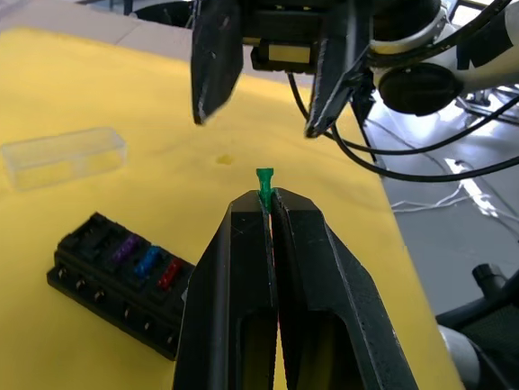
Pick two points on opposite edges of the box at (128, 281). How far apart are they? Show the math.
True size ≈ 4.7 cm
Opposite edges: (105, 319), (151, 244)
Apparent size = √((151 − 105)² + (319 − 244)²) = 88 px
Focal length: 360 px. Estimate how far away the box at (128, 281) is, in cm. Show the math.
Depth = focal length × true size / apparent size = 360 × 4.7 / 88 = 19.2 cm
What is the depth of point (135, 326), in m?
0.190
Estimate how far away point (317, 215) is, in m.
0.076
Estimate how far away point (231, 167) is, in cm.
34.0
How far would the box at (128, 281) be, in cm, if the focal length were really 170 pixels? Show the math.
Depth = focal length × true size / apparent size = 170 × 4.7 / 88 = 9.1 cm
